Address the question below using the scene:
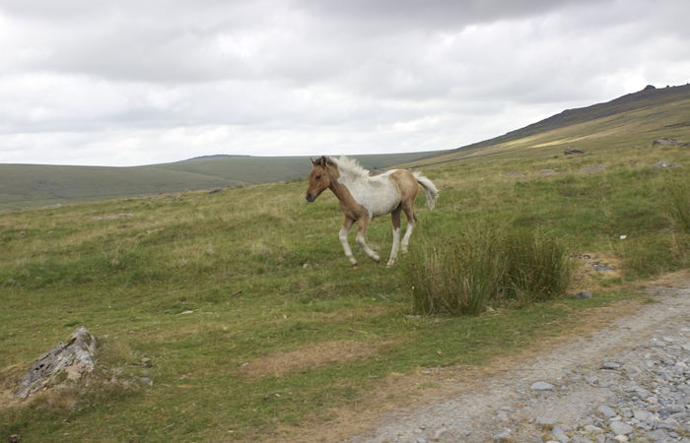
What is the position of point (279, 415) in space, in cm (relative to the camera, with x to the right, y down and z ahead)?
(-71, 210, 528)

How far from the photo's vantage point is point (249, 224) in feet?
68.0

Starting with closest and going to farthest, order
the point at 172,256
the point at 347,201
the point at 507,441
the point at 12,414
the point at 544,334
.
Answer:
1. the point at 507,441
2. the point at 12,414
3. the point at 544,334
4. the point at 347,201
5. the point at 172,256

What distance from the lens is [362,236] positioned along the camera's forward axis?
12.6m

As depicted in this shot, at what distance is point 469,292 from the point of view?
8359 mm

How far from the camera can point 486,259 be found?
28.1 ft

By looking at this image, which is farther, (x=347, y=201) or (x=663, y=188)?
(x=663, y=188)

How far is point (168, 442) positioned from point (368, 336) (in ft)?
11.8

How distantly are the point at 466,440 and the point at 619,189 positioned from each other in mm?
17165

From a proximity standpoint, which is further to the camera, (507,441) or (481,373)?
(481,373)

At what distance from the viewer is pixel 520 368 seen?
5.85m

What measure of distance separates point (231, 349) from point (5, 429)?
3121 mm

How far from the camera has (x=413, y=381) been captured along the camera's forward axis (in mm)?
5809

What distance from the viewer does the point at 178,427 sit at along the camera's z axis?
17.3 ft

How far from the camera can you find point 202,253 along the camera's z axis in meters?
15.8

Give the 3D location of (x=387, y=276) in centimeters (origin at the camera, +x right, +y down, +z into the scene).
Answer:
(104, 132, 1185)

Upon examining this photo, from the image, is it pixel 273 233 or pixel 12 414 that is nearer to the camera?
pixel 12 414

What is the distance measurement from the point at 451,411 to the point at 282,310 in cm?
571

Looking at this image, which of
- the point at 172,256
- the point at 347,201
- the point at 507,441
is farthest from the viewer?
the point at 172,256

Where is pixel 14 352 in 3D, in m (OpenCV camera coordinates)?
(-5.88, 2.34, 8.71)

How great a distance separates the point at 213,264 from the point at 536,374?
11.2 metres

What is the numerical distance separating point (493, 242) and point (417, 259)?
1.44 metres

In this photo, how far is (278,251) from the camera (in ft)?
49.9
